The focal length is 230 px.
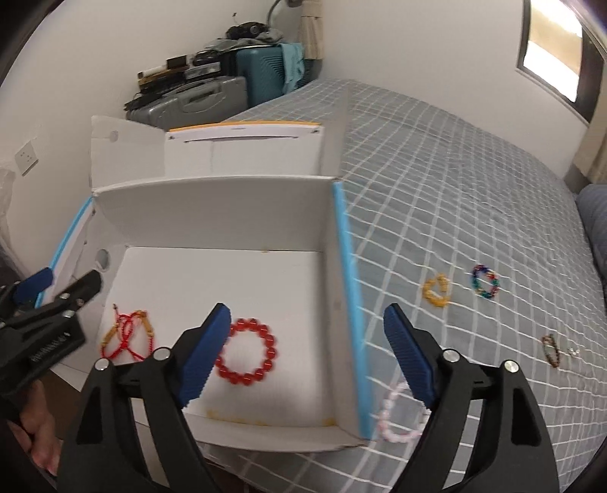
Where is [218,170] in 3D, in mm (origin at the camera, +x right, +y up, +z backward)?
(-185, 154, -430)

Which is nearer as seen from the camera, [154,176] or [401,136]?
[154,176]

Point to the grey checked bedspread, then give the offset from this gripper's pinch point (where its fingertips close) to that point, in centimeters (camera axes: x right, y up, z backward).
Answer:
(455, 171), offset (42.3, 25.8, -43.1)

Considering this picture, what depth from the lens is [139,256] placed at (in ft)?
0.964

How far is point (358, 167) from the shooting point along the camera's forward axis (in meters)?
0.505

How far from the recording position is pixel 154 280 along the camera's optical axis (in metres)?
0.273

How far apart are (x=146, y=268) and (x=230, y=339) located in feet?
0.575

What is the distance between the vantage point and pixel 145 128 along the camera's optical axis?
32.0 cm

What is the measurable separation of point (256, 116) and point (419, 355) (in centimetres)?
83.4

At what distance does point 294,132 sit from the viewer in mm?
420

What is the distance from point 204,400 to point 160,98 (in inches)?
33.37

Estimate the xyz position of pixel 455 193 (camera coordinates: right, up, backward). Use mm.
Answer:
(351, 129, -479)

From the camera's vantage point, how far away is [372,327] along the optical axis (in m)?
0.254

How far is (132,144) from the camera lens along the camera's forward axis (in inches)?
11.38

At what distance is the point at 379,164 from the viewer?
0.530 metres

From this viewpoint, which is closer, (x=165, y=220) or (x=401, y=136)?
(x=165, y=220)

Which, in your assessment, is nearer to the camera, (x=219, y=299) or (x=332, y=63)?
(x=219, y=299)

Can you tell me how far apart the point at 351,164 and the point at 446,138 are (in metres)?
0.504
